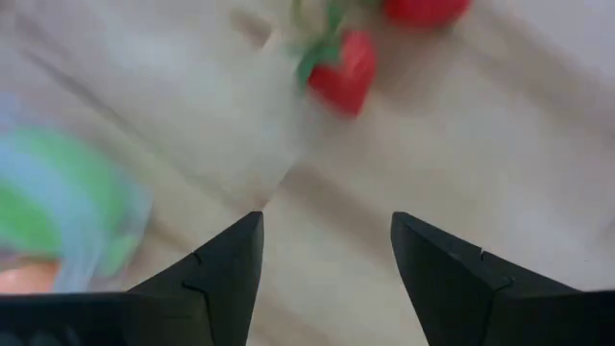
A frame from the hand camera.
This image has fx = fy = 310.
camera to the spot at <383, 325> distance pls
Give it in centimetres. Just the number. 16.1
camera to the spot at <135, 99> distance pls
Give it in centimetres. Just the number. 16.9
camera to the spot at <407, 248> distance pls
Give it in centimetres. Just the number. 9.4
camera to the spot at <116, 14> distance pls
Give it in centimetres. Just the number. 16.3
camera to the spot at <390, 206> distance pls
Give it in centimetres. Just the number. 15.1
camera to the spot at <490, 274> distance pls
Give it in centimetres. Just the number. 6.4
